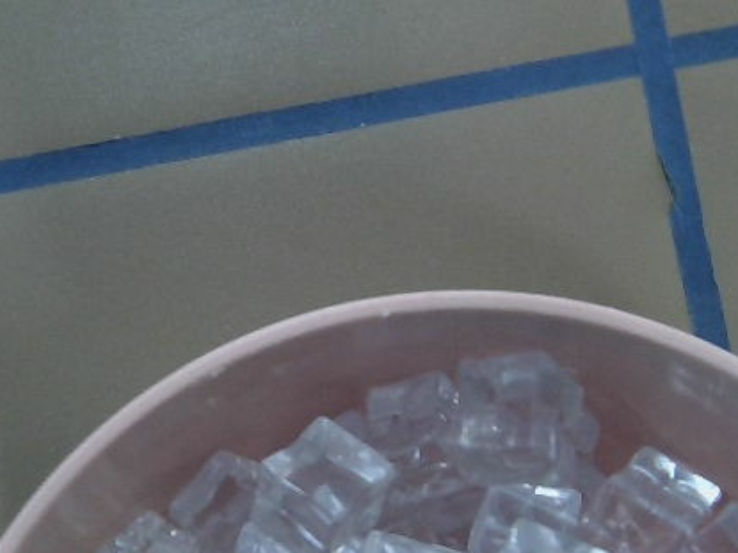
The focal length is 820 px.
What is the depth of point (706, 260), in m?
0.24
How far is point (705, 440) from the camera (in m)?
0.17
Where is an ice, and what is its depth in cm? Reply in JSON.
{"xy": [653, 502], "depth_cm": 19.0}
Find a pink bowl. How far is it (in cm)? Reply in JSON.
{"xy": [673, 393], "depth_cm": 16.4}
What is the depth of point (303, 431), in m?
0.19
